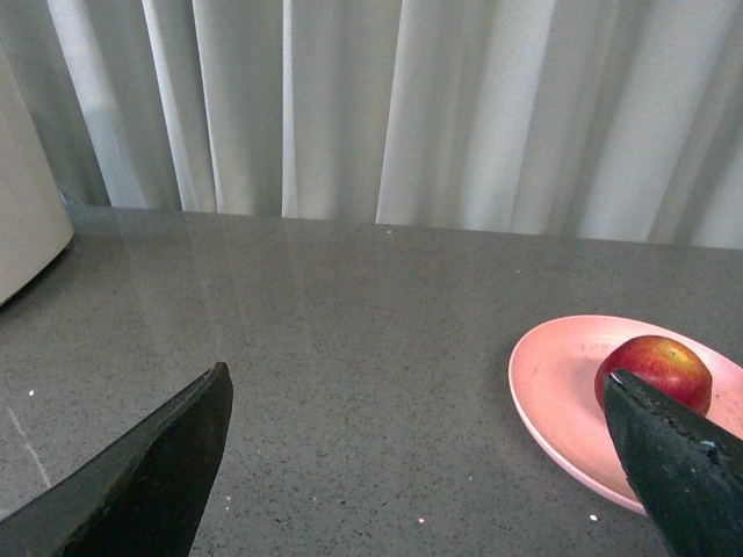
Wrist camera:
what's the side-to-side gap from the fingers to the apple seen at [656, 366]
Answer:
Right: 21.5 centimetres
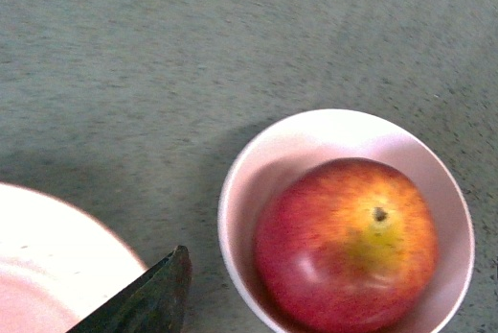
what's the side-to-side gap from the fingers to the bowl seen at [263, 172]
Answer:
Left: 2.9 centimetres
